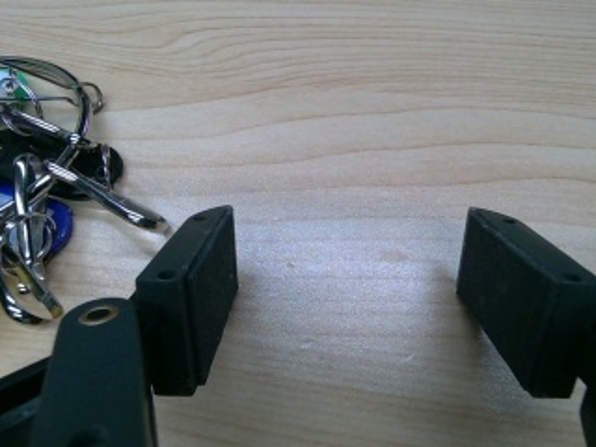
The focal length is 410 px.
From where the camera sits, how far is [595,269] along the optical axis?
0.109 m

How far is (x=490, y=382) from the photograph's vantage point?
0.097 metres

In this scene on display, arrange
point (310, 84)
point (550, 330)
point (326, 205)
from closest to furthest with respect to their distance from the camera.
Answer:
point (550, 330) < point (326, 205) < point (310, 84)

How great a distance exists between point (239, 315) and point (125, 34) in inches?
4.84

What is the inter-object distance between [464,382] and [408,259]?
0.034m

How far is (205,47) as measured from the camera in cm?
15.5

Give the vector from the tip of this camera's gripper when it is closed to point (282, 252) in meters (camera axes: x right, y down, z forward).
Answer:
(-0.018, 0.002, 0.002)

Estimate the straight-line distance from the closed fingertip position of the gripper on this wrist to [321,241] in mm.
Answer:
8

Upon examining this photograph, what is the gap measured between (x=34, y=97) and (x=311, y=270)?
0.338ft

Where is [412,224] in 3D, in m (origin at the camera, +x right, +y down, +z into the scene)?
(0.034, 0.000, 0.117)

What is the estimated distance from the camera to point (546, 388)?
0.068m

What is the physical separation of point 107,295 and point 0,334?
0.087 feet

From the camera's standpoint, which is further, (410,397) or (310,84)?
(310,84)

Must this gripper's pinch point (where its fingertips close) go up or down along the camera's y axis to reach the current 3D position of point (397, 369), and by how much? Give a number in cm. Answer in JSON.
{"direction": "down", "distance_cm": 3.0}

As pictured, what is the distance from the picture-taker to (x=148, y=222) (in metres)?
0.110

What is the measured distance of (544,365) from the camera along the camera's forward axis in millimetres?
66

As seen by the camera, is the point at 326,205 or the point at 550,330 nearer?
the point at 550,330

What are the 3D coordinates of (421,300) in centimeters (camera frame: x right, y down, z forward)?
(3.3, 2.1, 10.7)

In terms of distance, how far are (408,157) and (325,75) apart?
0.045m

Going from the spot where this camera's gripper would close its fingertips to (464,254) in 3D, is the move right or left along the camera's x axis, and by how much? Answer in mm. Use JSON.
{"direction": "right", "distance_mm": 24}

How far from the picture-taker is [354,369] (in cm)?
9.9

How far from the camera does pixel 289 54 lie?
15.1 centimetres

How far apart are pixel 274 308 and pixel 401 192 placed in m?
0.051

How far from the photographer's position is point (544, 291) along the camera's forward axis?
6.4 cm

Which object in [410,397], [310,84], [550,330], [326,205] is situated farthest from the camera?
[310,84]

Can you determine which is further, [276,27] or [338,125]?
[276,27]

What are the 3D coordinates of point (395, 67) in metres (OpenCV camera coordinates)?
(0.036, -0.057, 0.147)
